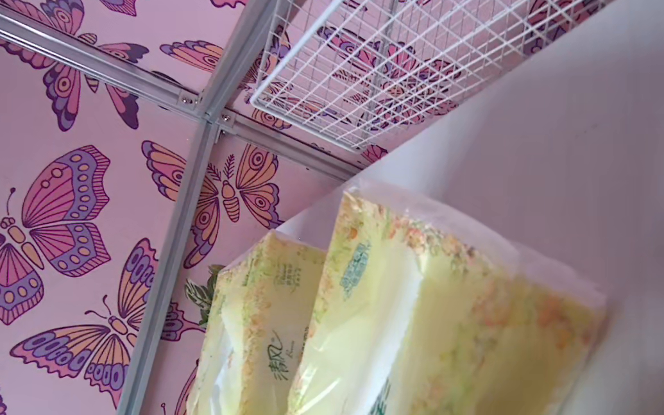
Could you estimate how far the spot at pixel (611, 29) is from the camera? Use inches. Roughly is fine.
approximately 5 in
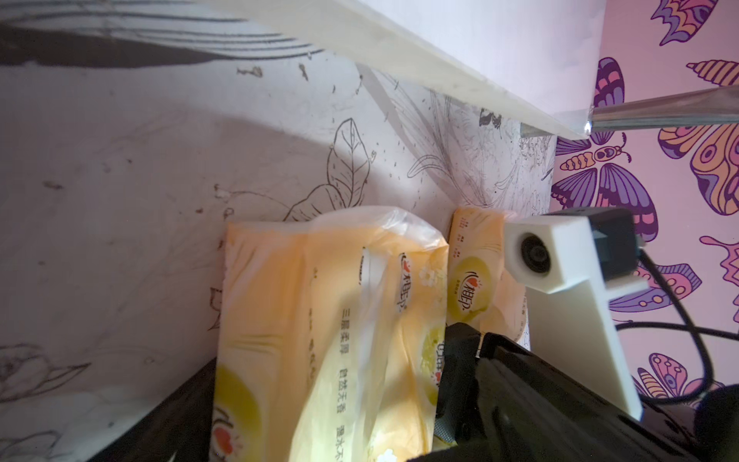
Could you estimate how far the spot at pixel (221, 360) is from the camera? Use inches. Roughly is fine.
approximately 3 in
